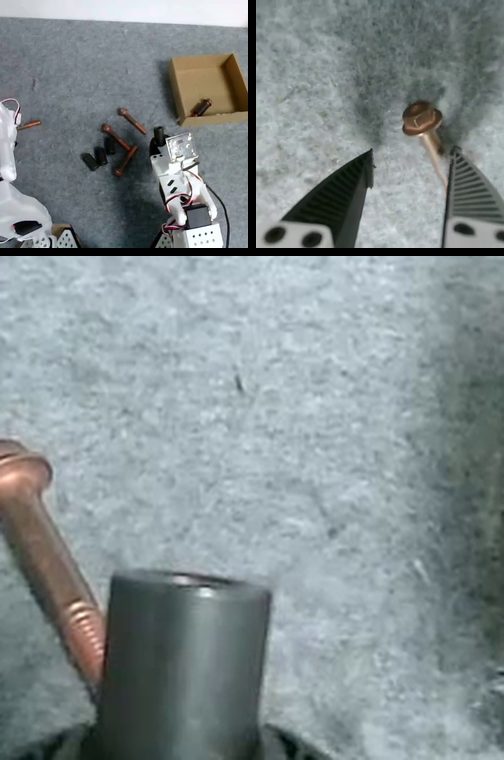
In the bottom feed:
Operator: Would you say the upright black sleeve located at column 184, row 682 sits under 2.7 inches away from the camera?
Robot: No.
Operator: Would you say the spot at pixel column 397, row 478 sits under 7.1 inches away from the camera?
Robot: No.
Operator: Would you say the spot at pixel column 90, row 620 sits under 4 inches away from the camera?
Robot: No.
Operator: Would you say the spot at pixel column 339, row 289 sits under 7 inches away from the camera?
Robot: No.
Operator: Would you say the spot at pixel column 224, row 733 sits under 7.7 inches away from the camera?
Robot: Yes.
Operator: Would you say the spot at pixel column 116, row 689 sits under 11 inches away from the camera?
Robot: Yes.
